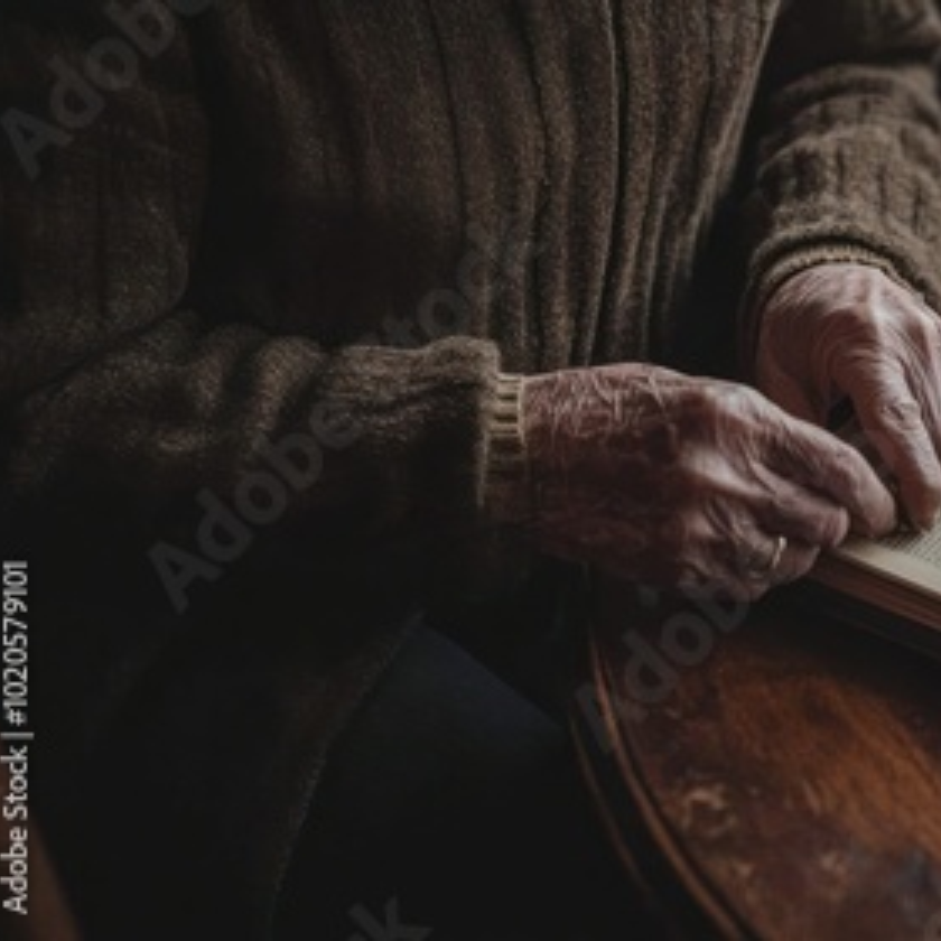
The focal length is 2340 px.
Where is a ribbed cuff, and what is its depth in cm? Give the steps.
Location: (794, 270)
Edges: (741, 320), (878, 253)
Size in pixels = √((878 − 741)² + (320 − 253)²) = 153 px
Physical size ≈ 7.5 cm
Distance from the camera = focal length × physical size / size in pixels = 2340 × 7.5 / 153 = 114.7 cm
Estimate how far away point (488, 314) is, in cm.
109.7
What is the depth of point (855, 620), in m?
0.966
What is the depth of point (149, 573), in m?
0.989
